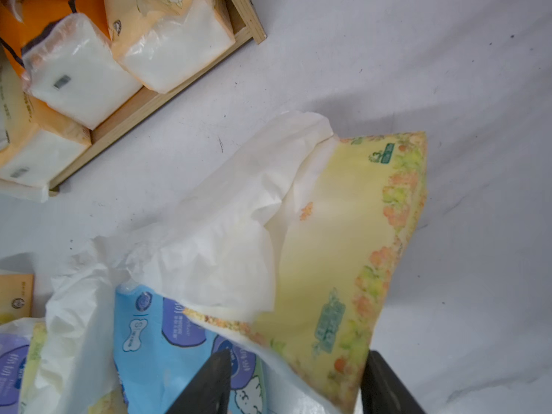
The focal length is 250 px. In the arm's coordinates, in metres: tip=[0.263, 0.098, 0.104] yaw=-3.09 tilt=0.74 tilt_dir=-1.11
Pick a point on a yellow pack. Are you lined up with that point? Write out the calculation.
Yellow pack: at (6, 306)
Where the gripper would land, going straight down: (341, 324)
Error right in the picture ≈ -0.375 m
Error up in the picture ≈ -0.004 m
Picture right, in the arm's axes = (cos(yaw), sin(yaw)) = (cos(-3.09), sin(-3.09)) = (-0.999, -0.052)
Picture up, in the arm's axes = (-sin(yaw), cos(yaw)) = (0.052, -0.999)
Move = error right × picture right + error up × picture up = -0.375 × (-0.999, -0.052) + (-0.004) × (0.052, -0.999) = (0.374, 0.023) m
Target = tip + move = (0.263, 0.098) + (0.374, 0.023) = (0.637, 0.121) m
Length of the move = √(0.374² + 0.023²) = 0.375 m
Lined up (within 0.02 m)? 0.375 ≥ 0.02, so no
